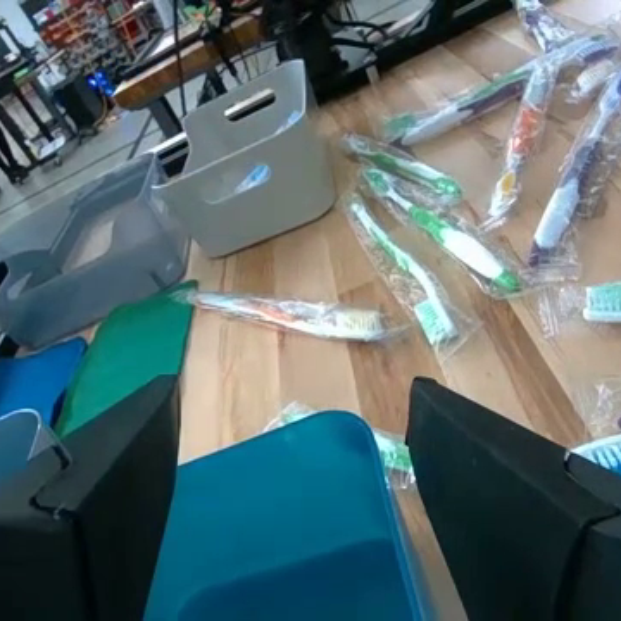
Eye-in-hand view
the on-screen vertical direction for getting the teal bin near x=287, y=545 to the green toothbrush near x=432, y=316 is up
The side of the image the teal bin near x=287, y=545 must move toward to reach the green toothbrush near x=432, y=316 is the right.
